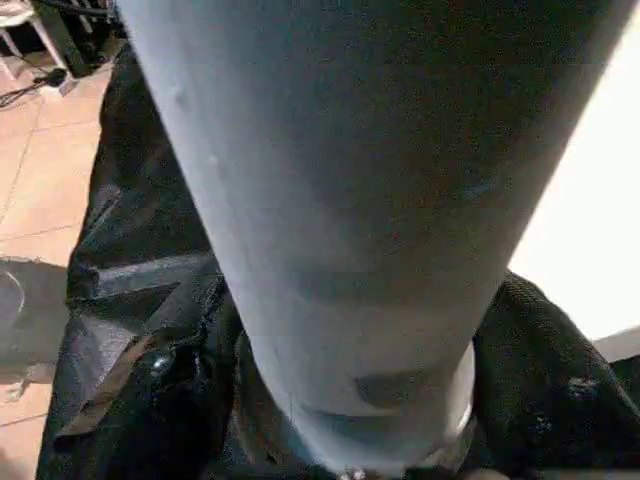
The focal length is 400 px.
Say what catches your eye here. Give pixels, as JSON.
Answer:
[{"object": "leg", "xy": [370, 201]}]

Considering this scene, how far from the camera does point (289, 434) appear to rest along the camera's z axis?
8.3 centimetres

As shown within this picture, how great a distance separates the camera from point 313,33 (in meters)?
0.03

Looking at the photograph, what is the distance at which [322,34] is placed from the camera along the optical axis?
33 mm
